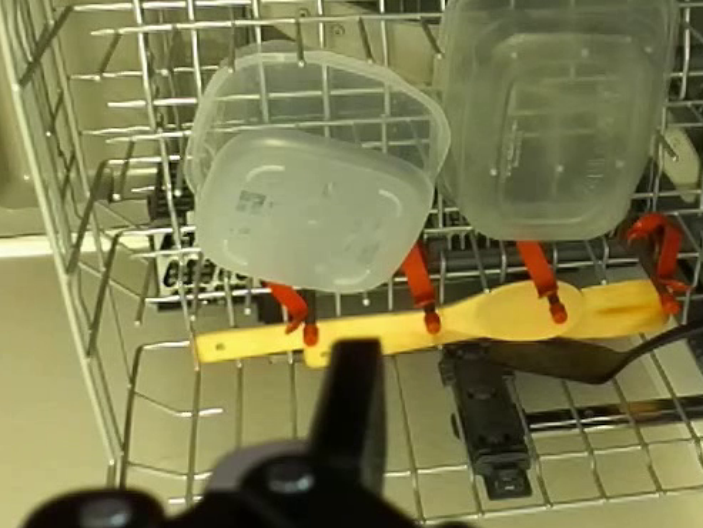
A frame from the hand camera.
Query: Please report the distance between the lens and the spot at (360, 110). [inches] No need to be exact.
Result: I'd say 26in.
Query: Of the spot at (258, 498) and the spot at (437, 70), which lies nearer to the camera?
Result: the spot at (258, 498)
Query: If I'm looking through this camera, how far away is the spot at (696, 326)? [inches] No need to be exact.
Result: Estimated at 31in.
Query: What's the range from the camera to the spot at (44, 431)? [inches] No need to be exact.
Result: About 40in from the camera.
